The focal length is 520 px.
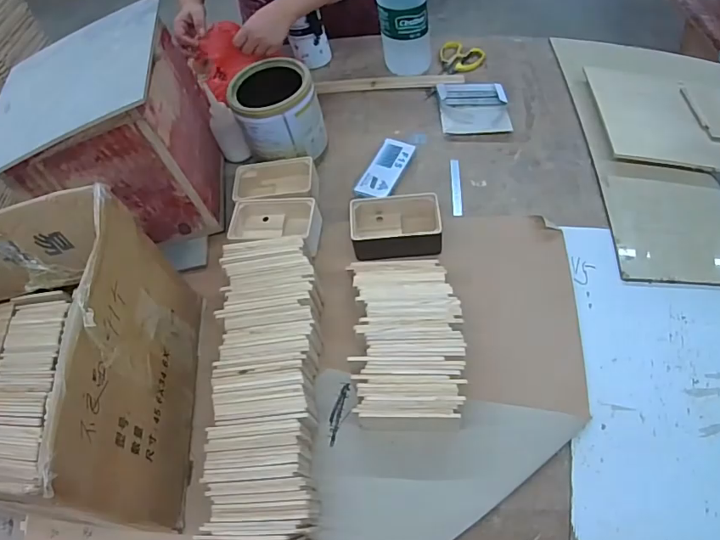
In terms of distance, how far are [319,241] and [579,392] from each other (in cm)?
43.1

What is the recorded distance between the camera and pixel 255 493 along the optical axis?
545 millimetres

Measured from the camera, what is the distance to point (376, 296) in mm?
653

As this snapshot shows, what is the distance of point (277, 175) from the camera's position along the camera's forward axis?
2.721 feet

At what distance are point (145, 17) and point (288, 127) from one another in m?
0.277

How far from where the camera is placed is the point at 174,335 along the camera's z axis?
2.115 feet

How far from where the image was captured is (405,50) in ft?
3.145

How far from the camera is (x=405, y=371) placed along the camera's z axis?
1.975 feet

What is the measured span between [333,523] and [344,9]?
1.009 metres

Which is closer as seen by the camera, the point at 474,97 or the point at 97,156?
the point at 97,156

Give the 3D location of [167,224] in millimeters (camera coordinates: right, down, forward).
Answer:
(-299, -77, 782)

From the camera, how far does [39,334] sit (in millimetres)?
707

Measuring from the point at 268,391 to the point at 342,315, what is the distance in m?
0.160

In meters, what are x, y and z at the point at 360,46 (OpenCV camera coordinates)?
(0.011, -0.463, 1.012)

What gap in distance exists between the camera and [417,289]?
65.3 cm

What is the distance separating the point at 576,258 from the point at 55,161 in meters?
0.744

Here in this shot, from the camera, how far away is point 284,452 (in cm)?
56.5

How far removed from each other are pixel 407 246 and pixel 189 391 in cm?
36.6

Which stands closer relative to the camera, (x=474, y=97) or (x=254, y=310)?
(x=254, y=310)

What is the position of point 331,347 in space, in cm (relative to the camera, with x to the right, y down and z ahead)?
(-3.9, 10.4, 70.0)
